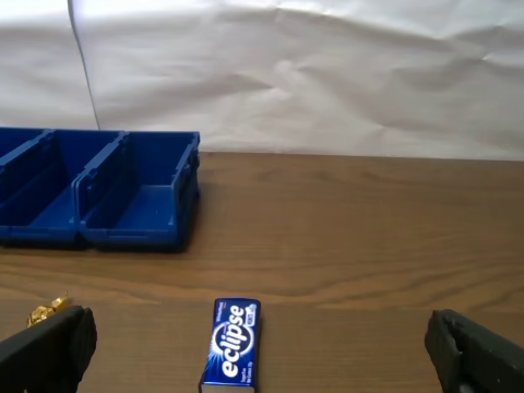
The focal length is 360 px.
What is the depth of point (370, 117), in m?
0.57
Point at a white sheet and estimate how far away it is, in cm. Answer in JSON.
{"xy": [0, 67], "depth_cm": 54.3}
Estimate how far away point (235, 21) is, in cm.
49.9
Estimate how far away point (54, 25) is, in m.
0.51
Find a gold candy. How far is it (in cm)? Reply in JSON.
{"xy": [59, 301], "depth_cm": 30.4}
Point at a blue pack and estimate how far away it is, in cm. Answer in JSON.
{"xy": [230, 365], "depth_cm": 24.0}
